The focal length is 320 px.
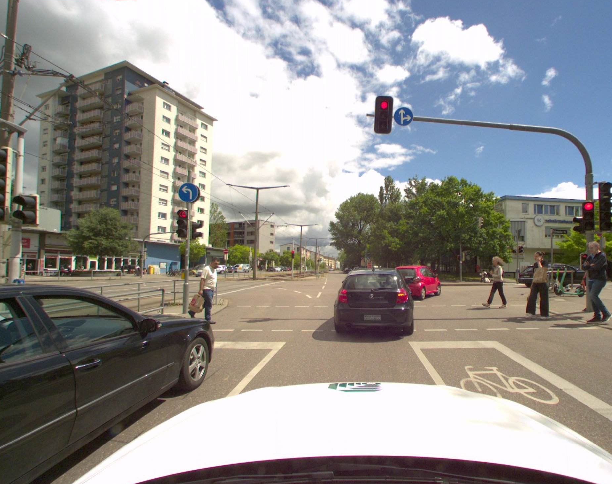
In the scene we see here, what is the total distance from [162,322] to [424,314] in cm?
746

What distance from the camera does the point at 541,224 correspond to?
38331 millimetres

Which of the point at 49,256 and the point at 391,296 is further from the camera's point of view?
the point at 49,256

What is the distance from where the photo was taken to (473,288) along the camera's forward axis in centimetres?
1801

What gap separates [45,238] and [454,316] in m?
58.0

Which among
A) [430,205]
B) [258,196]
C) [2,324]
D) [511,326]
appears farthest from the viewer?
[430,205]

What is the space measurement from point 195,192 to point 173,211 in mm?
64695

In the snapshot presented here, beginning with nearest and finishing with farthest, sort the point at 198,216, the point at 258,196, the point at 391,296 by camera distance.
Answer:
the point at 391,296
the point at 258,196
the point at 198,216

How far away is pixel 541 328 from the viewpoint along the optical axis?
6408mm

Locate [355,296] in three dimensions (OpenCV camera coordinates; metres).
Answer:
(1.03, 1.09, 6.34)

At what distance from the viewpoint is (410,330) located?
6554mm

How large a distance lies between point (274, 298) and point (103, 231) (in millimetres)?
41007

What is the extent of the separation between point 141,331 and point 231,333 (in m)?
4.06

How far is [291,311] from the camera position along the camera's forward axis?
10.3 metres

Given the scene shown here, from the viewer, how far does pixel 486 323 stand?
7.26 m

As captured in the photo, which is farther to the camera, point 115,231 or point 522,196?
point 115,231

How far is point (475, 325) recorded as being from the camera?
707 centimetres

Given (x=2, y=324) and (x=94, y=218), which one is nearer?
(x=2, y=324)

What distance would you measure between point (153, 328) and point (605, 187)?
1108cm

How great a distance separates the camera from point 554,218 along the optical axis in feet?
127

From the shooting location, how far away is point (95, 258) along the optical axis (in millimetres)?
55462

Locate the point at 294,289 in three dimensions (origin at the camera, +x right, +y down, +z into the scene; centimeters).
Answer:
(-58, 288, 1960)

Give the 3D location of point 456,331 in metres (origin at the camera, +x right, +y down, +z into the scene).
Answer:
(3.30, 1.93, 6.55)
